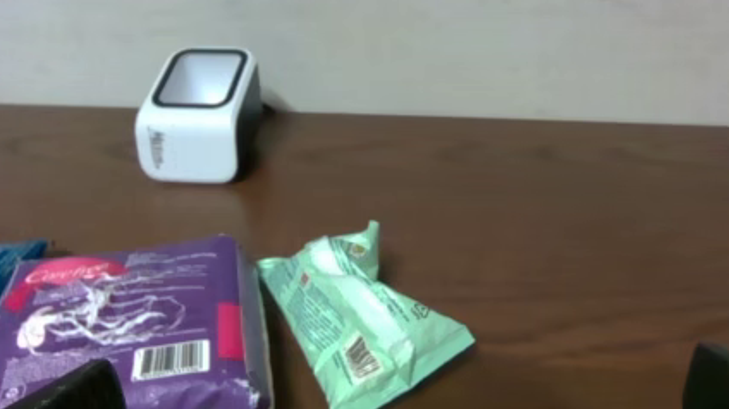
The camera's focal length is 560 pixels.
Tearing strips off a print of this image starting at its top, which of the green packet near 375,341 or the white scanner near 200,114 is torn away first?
the white scanner
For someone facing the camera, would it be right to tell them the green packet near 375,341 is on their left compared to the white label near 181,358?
yes
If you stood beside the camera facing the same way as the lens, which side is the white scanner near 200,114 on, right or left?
left
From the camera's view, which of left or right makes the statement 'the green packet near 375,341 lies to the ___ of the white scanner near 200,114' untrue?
left
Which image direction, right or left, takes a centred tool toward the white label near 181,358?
left
